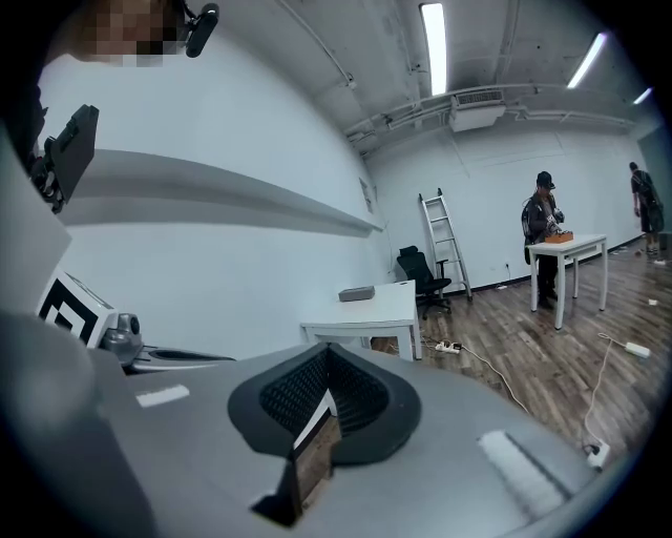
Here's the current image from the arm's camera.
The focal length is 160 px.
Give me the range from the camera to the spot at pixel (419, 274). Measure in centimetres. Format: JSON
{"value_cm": 251.7}

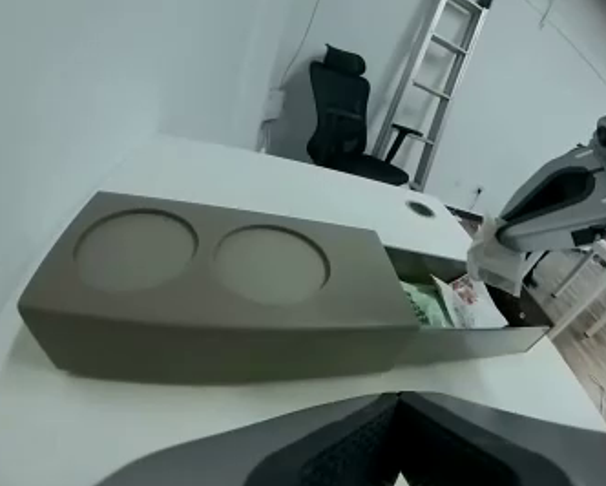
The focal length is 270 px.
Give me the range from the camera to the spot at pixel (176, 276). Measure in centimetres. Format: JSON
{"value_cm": 16.8}

